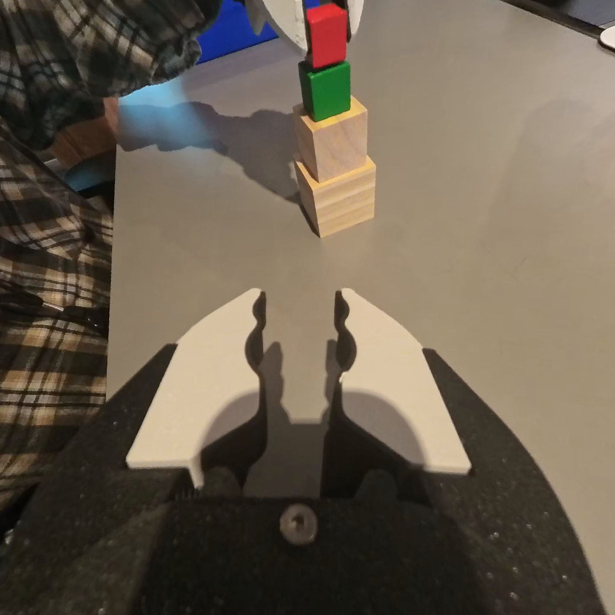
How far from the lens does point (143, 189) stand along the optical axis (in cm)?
35.3

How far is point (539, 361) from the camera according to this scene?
187 millimetres

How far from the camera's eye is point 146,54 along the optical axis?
0.939ft

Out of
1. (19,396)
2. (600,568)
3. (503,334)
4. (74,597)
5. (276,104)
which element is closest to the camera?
(74,597)

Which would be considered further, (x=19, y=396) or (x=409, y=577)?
(x=19, y=396)

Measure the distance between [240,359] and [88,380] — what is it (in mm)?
279

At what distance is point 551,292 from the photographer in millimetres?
209

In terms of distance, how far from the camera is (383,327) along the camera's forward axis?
0.338 ft

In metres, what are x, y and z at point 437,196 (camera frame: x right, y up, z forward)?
(0.114, 0.097, 0.272)

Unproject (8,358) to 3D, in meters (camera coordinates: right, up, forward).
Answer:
(-0.247, -0.042, 0.244)

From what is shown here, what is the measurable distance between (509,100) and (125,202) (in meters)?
0.430

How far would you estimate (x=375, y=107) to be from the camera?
1.186ft

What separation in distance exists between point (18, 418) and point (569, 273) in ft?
1.389

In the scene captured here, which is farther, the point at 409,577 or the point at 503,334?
the point at 503,334

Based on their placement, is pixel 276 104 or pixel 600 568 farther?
pixel 276 104

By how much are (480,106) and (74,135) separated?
2.786 feet

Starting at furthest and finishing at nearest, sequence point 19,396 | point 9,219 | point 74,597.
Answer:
point 9,219
point 19,396
point 74,597

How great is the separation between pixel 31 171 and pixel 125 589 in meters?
0.434

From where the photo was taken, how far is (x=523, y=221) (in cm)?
24.3

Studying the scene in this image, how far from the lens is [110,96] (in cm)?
32.6

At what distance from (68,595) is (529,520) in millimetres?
73

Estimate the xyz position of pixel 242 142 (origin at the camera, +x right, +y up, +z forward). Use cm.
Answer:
(-7.9, 19.9, 37.0)

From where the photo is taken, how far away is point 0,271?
0.265 m
